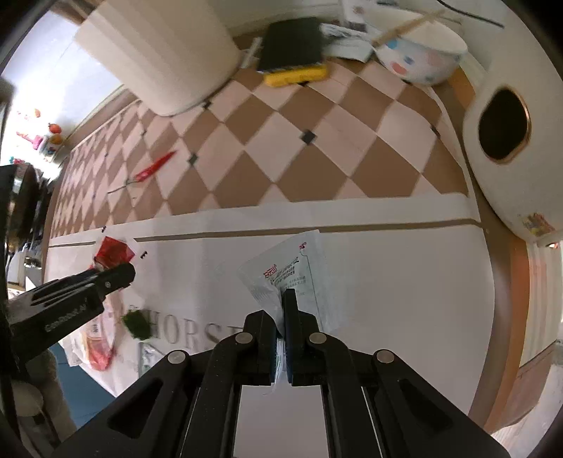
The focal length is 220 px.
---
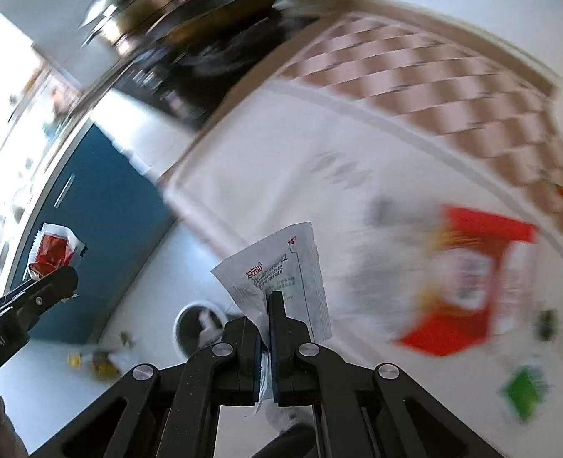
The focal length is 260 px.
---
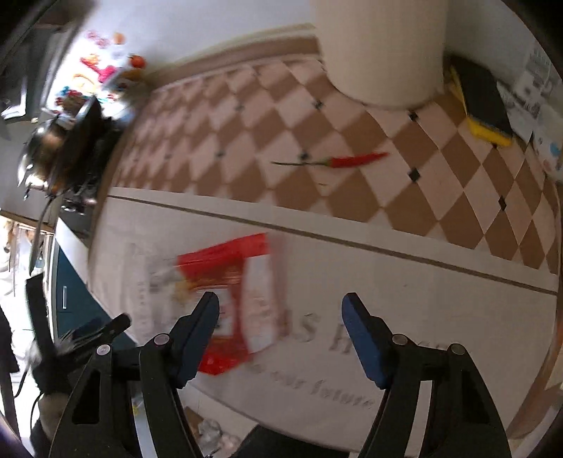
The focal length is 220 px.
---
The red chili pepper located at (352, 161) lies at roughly 20.8cm from the camera.
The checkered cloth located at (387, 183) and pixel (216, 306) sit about 18.5cm from each other.
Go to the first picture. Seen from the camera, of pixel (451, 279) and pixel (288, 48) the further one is pixel (288, 48).
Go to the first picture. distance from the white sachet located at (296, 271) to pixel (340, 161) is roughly 9.4cm
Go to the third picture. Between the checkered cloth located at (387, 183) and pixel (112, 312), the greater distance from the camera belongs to pixel (112, 312).
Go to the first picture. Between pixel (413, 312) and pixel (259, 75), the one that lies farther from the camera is pixel (259, 75).
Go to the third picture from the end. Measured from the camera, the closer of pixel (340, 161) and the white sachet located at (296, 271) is the white sachet located at (296, 271).
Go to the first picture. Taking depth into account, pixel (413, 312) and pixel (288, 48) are 28.4cm apart.
